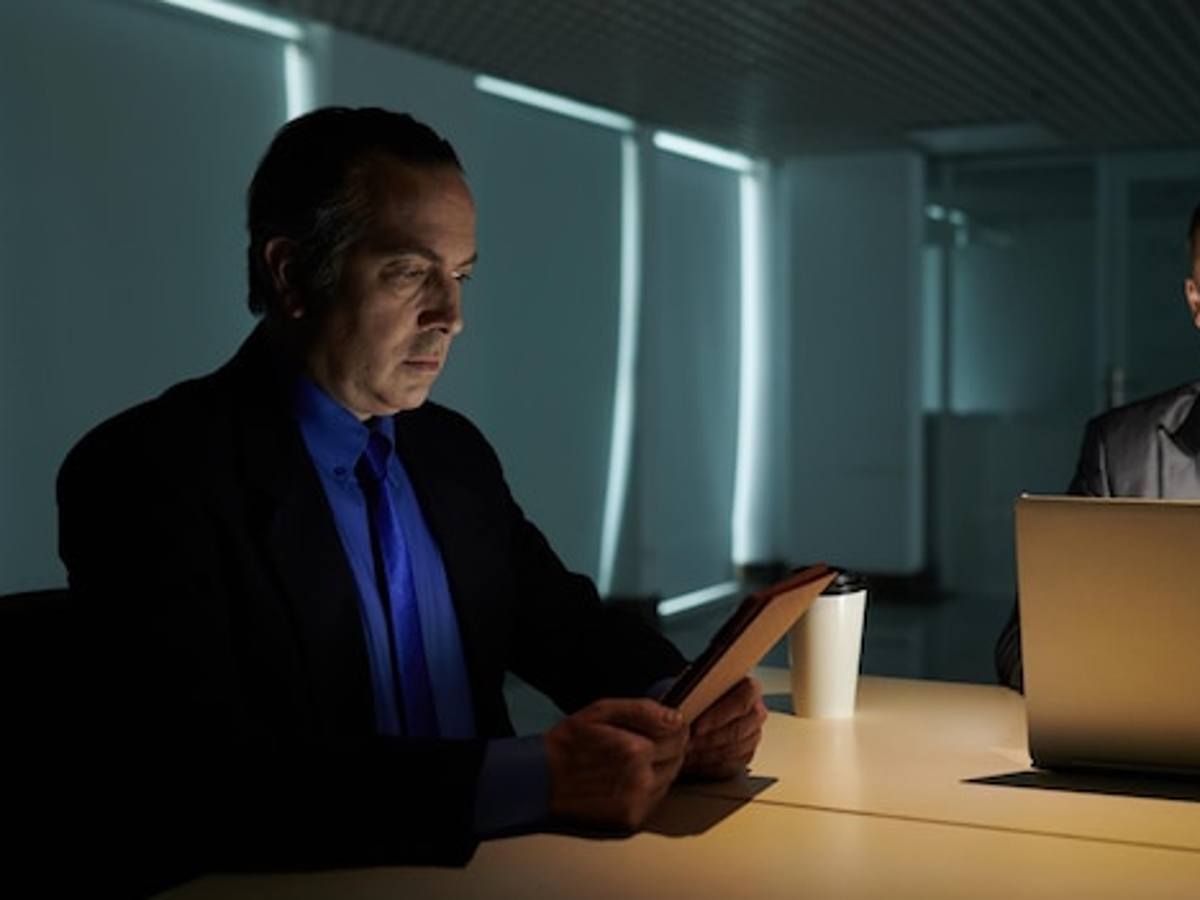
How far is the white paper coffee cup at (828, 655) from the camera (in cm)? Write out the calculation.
Edges: (840, 571), (823, 719)
Real size ≈ 20.1 cm
Size in pixels = √((840 - 823)² + (719 - 571)²) = 149 px
Focal length ≈ 1410 px
Distance = focal length · real size / size in pixels = 1410 · 20.1 / 149 = 190.2 cm
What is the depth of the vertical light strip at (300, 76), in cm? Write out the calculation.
Edges: (294, 41), (298, 116)
Real size ≈ 26.9 cm
Size in pixels = √((298 - 294)² + (116 - 41)²) = 75 px
Distance = focal length · real size / size in pixels = 1410 · 26.9 / 75 = 505.7 cm
